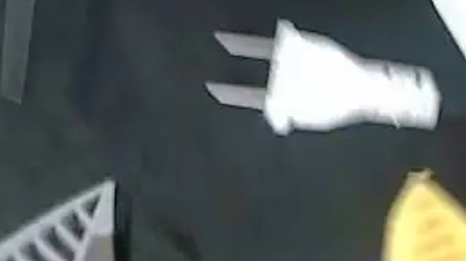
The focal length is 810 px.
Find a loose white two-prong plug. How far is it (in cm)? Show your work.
Pixel: (341, 84)
Endpoints: (307, 129), (337, 43)
Size in the image = sqrt((337 - 307)^2 + (129 - 43)^2) = 91 px
Actual size ≈ 2.3 cm
Distance from the camera = focal length * actual size / size in the image = 810 * 2.3 / 91 = 20.5 cm
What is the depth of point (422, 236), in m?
0.115
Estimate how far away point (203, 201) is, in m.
0.206
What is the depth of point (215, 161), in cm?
20.7
